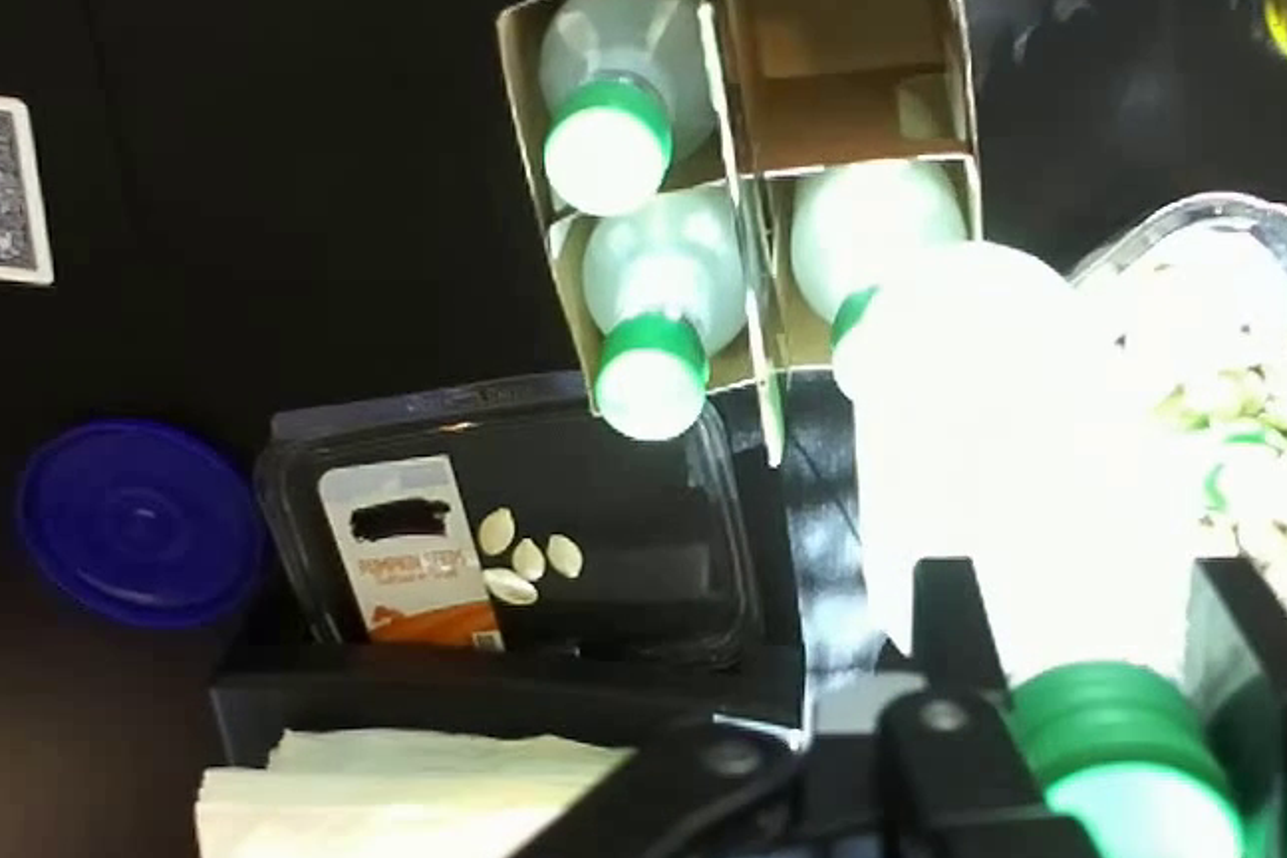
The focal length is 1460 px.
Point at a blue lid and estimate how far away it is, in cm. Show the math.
Pixel: (142, 523)
Opposite edges: (18, 525), (263, 525)
Apparent size = 263 - 18 = 245 px
Real size ≈ 9.2 cm
Distance from the camera = focal length · real size / apparent size = 1460 · 9.2 / 245 = 54.8 cm
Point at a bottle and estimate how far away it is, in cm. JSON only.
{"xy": [1007, 451], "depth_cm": 19.5}
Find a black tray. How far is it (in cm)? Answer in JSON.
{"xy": [620, 533], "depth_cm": 54.4}
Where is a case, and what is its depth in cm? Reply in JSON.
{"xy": [851, 4], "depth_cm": 36.2}
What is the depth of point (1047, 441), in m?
0.195
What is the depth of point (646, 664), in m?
0.550
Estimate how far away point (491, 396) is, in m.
0.514
